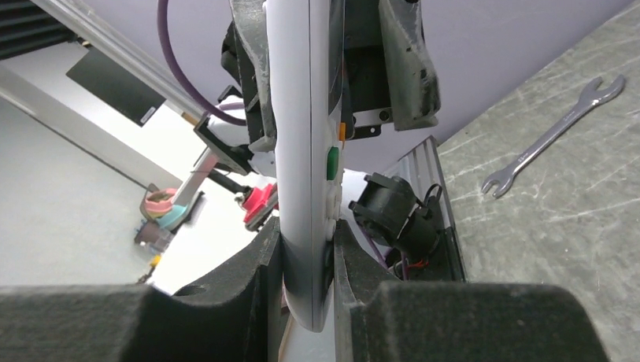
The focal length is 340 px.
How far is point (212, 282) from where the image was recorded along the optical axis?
0.078m

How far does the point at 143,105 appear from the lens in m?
0.896

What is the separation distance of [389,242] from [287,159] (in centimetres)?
40.4

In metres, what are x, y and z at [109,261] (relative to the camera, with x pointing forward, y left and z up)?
(2.696, 1.668, -0.638)

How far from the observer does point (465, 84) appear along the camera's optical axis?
2.178ft

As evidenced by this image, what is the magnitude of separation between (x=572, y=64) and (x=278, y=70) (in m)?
0.625

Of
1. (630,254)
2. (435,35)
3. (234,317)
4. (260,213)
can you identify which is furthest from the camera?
(260,213)

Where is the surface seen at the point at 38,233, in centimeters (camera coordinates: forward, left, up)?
(254.6, 210.6, -39.1)

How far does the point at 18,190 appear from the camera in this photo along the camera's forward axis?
263.0cm

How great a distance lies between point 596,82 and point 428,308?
59.7 cm

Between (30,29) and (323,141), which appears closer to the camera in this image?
(323,141)

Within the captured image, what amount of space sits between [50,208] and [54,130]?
0.819m

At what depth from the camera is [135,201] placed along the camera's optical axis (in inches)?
120.09

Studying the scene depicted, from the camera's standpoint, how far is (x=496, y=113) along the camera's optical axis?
2.021ft

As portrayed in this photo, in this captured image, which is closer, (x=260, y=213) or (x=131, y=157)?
(x=260, y=213)

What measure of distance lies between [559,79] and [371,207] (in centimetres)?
37.8

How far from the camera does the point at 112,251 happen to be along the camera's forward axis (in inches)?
108.07

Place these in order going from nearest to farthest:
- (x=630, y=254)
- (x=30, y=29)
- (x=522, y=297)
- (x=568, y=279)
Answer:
(x=522, y=297), (x=630, y=254), (x=568, y=279), (x=30, y=29)

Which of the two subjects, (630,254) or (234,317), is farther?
(630,254)

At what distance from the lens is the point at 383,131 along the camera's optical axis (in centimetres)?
76.0

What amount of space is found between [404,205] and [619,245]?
0.229 metres

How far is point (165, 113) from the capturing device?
3.413m

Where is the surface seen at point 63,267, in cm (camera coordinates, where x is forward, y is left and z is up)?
(251.8, 189.8, -63.8)
